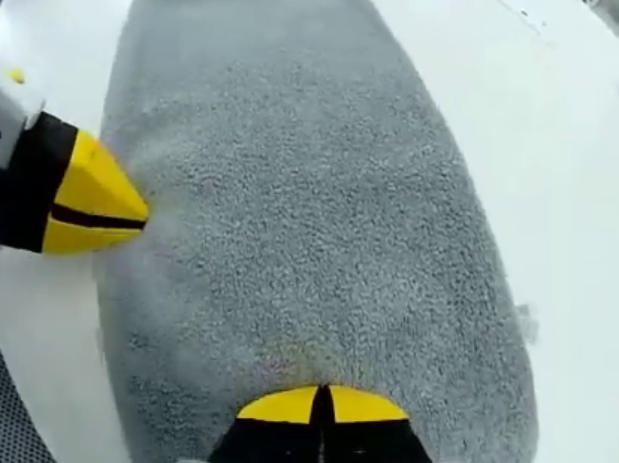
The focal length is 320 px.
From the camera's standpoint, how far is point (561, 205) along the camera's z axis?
164 millimetres

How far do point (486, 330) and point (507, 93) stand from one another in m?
0.182

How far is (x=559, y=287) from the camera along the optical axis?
0.474ft

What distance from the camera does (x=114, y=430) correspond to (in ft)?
0.338

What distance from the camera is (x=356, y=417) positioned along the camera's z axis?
0.262ft

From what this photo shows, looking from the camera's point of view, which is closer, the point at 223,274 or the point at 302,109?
the point at 223,274

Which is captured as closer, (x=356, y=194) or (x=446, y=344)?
(x=446, y=344)

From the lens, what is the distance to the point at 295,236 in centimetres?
13.5

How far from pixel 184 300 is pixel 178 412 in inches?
1.90

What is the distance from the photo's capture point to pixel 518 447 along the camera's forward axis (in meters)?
0.105

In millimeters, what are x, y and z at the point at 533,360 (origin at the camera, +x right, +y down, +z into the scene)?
(121, 68, 129)

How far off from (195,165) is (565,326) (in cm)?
22.6

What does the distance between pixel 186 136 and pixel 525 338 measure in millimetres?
204

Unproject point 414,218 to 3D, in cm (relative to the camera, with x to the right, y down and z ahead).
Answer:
(4.8, -0.6, 14.0)

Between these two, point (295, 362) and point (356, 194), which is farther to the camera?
point (356, 194)

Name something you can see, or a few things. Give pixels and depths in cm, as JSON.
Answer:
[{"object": "towel", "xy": [295, 182], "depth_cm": 14.3}]

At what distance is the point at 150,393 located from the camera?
108 mm

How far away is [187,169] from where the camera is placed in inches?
5.59
